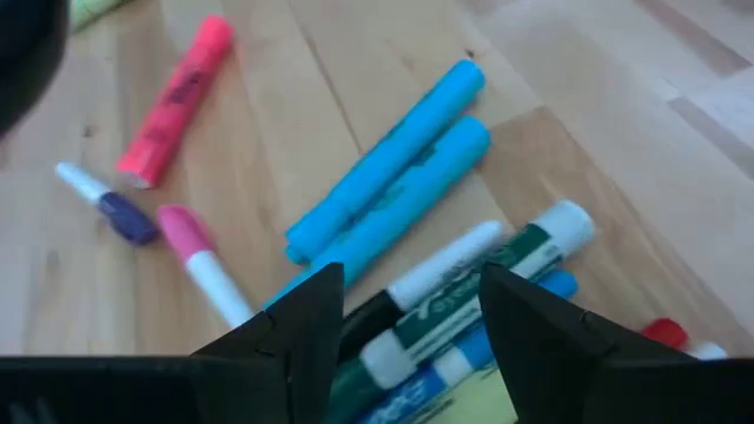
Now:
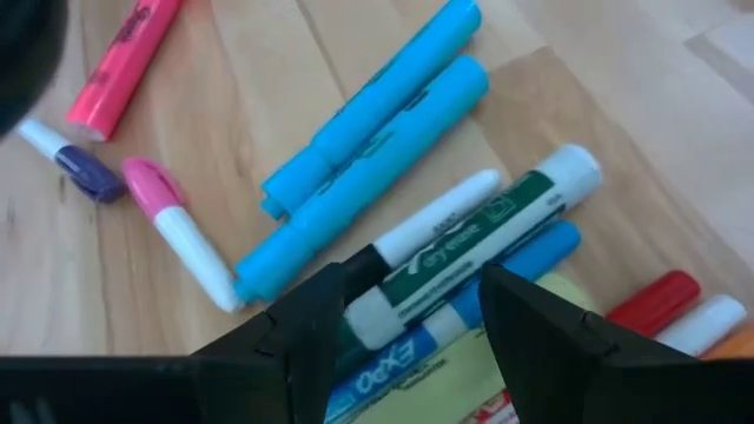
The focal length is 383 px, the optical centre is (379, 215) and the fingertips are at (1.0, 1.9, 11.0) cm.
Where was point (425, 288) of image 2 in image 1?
[434, 332]
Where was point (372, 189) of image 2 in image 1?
[386, 237]
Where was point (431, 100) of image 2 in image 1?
[439, 157]
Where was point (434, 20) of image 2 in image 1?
[441, 83]
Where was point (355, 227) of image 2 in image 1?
[370, 274]
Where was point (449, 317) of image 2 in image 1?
[456, 359]
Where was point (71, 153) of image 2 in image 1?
[112, 199]
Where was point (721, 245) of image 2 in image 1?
[709, 294]
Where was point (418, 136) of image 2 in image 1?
[428, 188]
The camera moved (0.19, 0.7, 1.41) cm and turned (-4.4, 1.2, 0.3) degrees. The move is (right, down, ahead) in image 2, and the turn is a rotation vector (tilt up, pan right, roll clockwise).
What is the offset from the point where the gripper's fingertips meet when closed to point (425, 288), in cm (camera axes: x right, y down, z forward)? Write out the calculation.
Match in image 1: (434, 332)
Lens distortion: small
With the camera's turn undone = (434, 332) rotated by (4.4, -1.2, -0.3) degrees = (425, 300)
Disparity in y = 300 - 288 = 12 px
Pixels from centre = 300 - 215 = 85 px
Depth = (focal length * move down - pixels from centre * move ahead) / disparity = (383 * 0.7 - 85 * 1.41) / 12 = (268.1 - 119.85) / 12 = 148.25 / 12 = 12.4 cm
Right of the camera = (x - centre x) * depth / focal length = (425 - 379) * 12.4 / 383 = 1.5 cm
Down from the camera = (y - centre y) * depth / focal length = (288 - 215) * 12.4 / 383 = 2.4 cm
Offset = (right, down, depth) - fingertips = (1.5, 2.4, 12.4) - (1.0, 1.9, 11.0) = (0.5, 0.5, 1.4) cm
Between the fingers? maybe
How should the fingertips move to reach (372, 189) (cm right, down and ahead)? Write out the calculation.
Match in image 1: (386, 237)
Lens distortion: small
With the camera's turn undone = (386, 237) rotated by (4.4, -1.2, -0.3) degrees = (378, 208)
Disparity in y = 208 - 189 = 19 px
Pixels from centre = 208 - 215 = -7 px
Depth = (focal length * move down - pixels from centre * move ahead) / disparity = (383 * 0.7 - (-7) * 1.41) / 19 = (268.1 - (-9.87)) / 19 = 277.97 / 19 = 14.6 cm
Right of the camera = (x - centre x) * depth / focal length = (372 - 379) * 14.6 / 383 = -0.3 cm
Down from the camera = (y - centre y) * depth / focal length = (189 - 215) * 14.6 / 383 = -1.0 cm
Offset = (right, down, depth) - fingertips = (-0.3, -1.0, 14.6) - (1.0, 1.9, 11.0) = (-1.3, -2.9, 3.6) cm
Between the fingers? no
